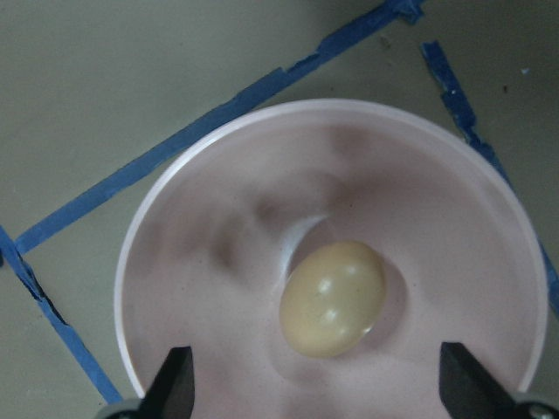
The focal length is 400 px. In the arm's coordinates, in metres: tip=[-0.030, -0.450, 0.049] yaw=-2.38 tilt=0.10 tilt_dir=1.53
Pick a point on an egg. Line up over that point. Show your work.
Egg: pixel (334, 292)
Going straight down, the gripper lands at: (313, 338)
Offset right in the picture ≈ 0.010 m
Offset up in the picture ≈ 0.021 m
Picture right, in the arm's axes = (cos(yaw), sin(yaw)) = (cos(-2.38), sin(-2.38)) = (-0.724, -0.690)
Picture up, in the arm's axes = (-sin(yaw), cos(yaw)) = (0.690, -0.724)
Move = offset right × picture right + offset up × picture up = 0.010 × (-0.724, -0.690) + 0.021 × (0.690, -0.724) = (0.007, -0.022) m
New position = tip + move = (-0.030, -0.450) + (0.007, -0.022) = (-0.023, -0.472) m
Length of the move = √(0.007² + (-0.022)²) = 0.023 m
Lined up already (within 0.02 m)? 0.023 ≥ 0.02, so no
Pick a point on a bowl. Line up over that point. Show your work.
Bowl: pixel (293, 178)
Going straight down, the gripper lands at: (313, 338)
Offset right in the picture ≈ -0.009 m
Offset up in the picture ≈ 0.068 m
Picture right, in the arm's axes = (cos(yaw), sin(yaw)) = (cos(-2.38), sin(-2.38)) = (-0.724, -0.690)
Picture up, in the arm's axes = (-sin(yaw), cos(yaw)) = (0.690, -0.724)
Move = offset right × picture right + offset up × picture up = -0.009 × (-0.724, -0.690) + 0.068 × (0.690, -0.724) = (0.053, -0.043) m
New position = tip + move = (-0.030, -0.450) + (0.053, -0.043) = (0.023, -0.493) m
Length of the move = √(0.053² + (-0.043)²) = 0.068 m
Lined up already (within 0.02 m)? 0.068 ≥ 0.02, so no
